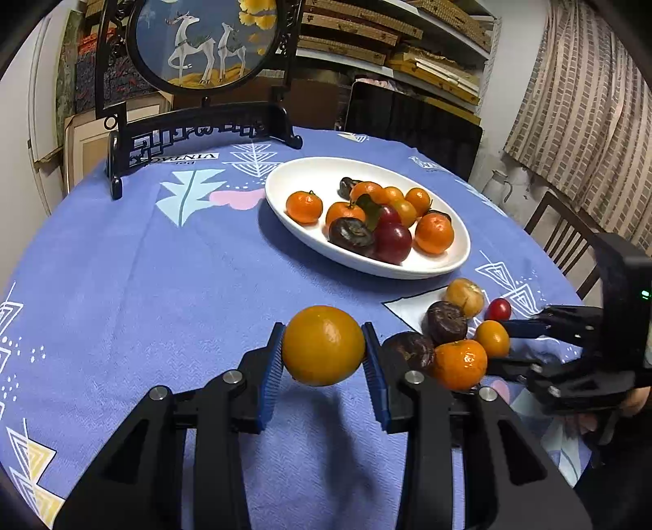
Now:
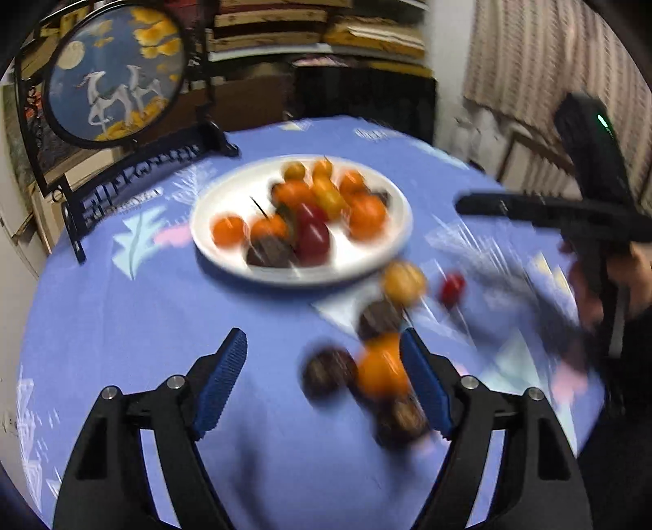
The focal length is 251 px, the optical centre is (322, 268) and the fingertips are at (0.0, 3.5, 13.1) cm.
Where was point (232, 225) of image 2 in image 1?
[312, 201]
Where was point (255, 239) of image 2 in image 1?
[341, 221]
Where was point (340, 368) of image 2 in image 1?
[428, 355]
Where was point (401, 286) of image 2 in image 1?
[468, 298]
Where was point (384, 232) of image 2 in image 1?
[446, 250]
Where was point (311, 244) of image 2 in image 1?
[393, 241]
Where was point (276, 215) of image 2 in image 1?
[358, 207]
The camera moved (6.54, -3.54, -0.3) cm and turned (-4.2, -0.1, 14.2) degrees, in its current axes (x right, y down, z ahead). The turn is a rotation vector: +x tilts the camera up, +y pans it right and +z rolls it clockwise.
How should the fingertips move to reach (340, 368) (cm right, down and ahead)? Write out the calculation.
Same point in image 1: (428, 355)
Lens distortion: too large to triangulate
Depth by eye ~ 14.6 cm
Right of the camera ~ 1.1 cm
Down from the camera ~ 6.2 cm
Offset = (right, down, depth) - fingertips = (1.1, 6.2, 14.6) - (0.0, 3.5, 13.1) = (1.1, 2.7, 1.5) cm
Between the fingers? no
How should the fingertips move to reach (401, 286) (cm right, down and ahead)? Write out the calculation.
Same point in image 1: (468, 298)
Lens distortion: too large to triangulate
Depth by eye ~ 20.0 cm
Right of the camera ~ 6.5 cm
Down from the camera ~ 1.5 cm
Offset = (right, down, depth) - fingertips = (6.5, 1.5, 20.0) - (0.0, 3.5, 13.1) = (6.5, -2.0, 6.9) cm
Between the fingers? no
